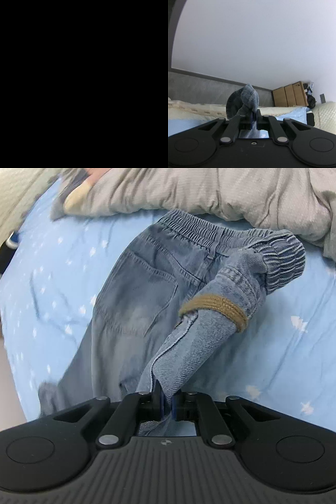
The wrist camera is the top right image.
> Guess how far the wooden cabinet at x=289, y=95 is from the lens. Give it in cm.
About 142.9 cm from the camera.
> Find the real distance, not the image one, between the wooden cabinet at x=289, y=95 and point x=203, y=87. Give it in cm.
About 121.7 cm apart.
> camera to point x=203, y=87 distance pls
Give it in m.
The depth is 0.893 m.
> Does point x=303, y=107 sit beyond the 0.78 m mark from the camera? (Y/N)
Y
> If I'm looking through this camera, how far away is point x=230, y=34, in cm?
51.0 cm.
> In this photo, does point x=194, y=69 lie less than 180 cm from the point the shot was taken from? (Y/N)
Y
